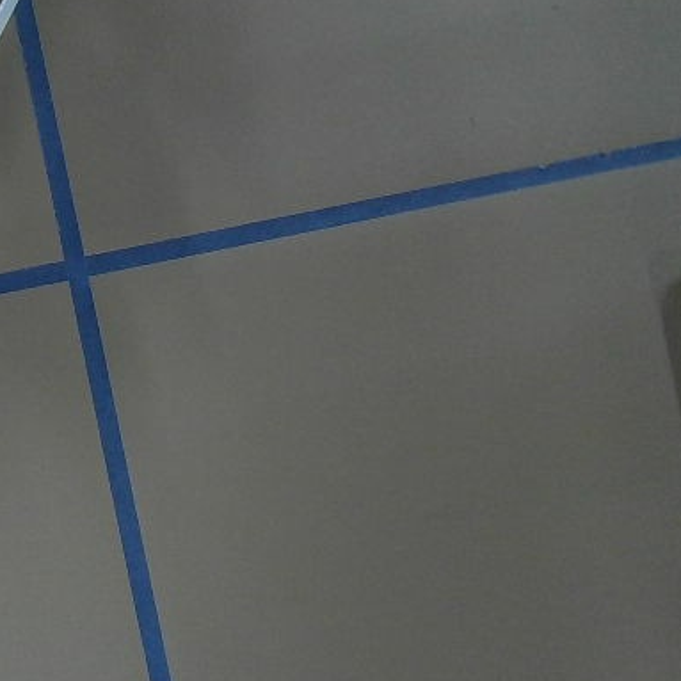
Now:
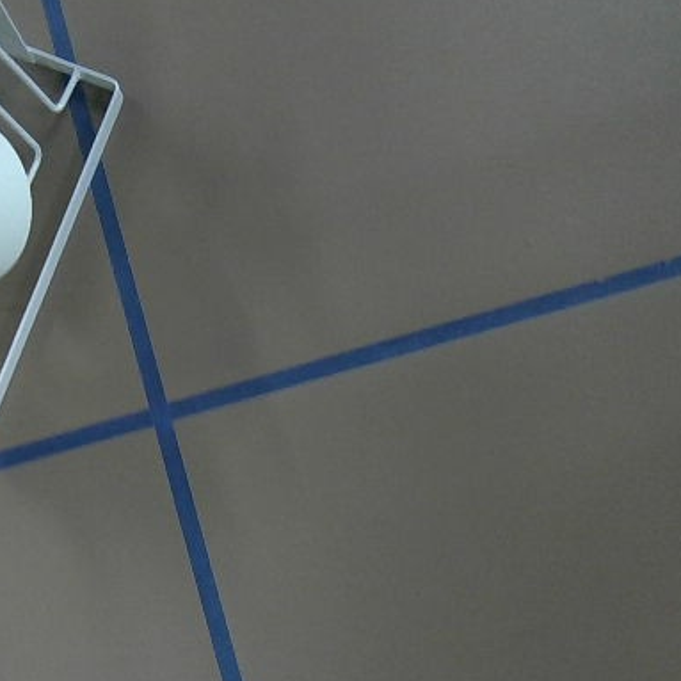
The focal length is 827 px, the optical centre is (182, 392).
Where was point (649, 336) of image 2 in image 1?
[584, 228]
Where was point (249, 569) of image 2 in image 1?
[159, 440]
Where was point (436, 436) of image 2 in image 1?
[364, 313]
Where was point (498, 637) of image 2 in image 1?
[408, 522]
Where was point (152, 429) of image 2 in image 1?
[66, 283]
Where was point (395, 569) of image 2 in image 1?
[311, 448]
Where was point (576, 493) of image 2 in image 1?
[498, 381]
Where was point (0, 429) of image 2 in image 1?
out of view
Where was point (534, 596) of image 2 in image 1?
[447, 482]
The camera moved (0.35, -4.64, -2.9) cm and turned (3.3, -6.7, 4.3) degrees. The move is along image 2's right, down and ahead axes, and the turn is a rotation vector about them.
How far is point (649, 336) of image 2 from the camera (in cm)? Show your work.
Same point in image 1: (584, 228)
Lens distortion: small
Corrected for the turn = (584, 228) rotated by (-3.3, 6.7, -4.3) degrees = (693, 233)
Shift in y = 233 - 336 = -103 px
Pixels from centre = 233 - 392 = -159 px
Depth = (focal length * move down - pixels from centre * move ahead) / shift = (827 * (-4.64) - (-159) * (-2.9)) / (-103) = (-3837.28 - 461.1) / (-103) = -4298.38 / (-103) = 41.7 cm
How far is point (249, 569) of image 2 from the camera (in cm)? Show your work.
Same point in image 1: (159, 440)
Lens distortion: small
Corrected for the turn = (159, 440) rotated by (-3.3, 6.7, -4.3) degrees = (261, 486)
Shift in y = 486 - 569 = -83 px
Pixels from centre = 486 - 392 = 94 px
Depth = (focal length * move down - pixels from centre * move ahead) / shift = (827 * (-4.64) - 94 * (-2.9)) / (-83) = (-3837.28 - (-272.6)) / (-83) = -3564.68 / (-83) = 42.9 cm
